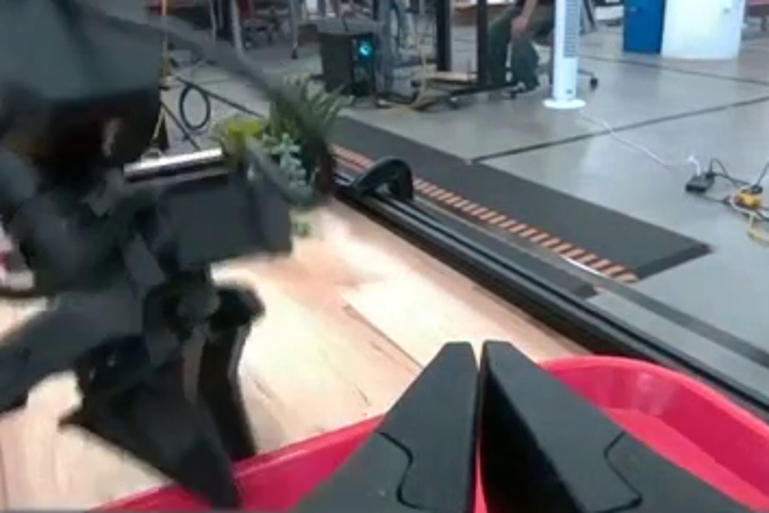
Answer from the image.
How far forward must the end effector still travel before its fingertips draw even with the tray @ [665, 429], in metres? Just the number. 0.215
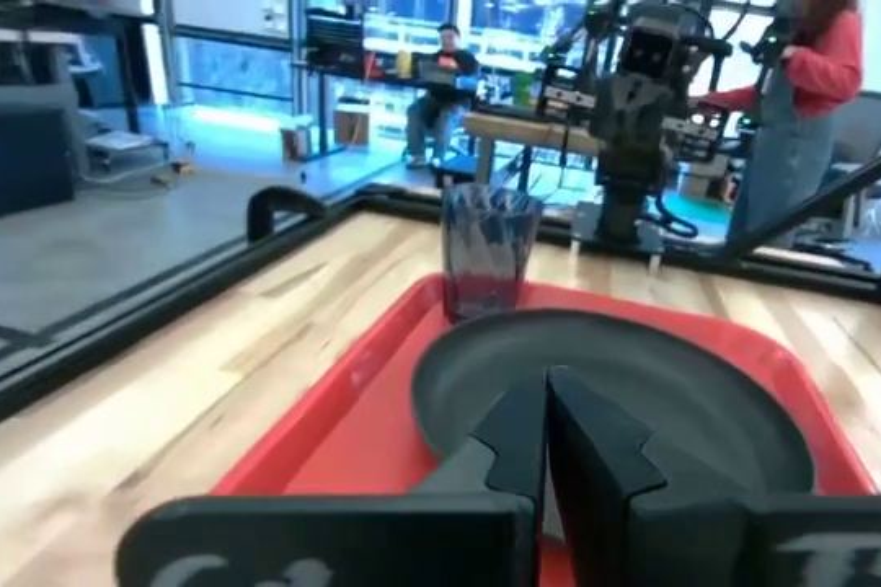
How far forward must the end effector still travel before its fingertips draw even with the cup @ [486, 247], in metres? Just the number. 0.335
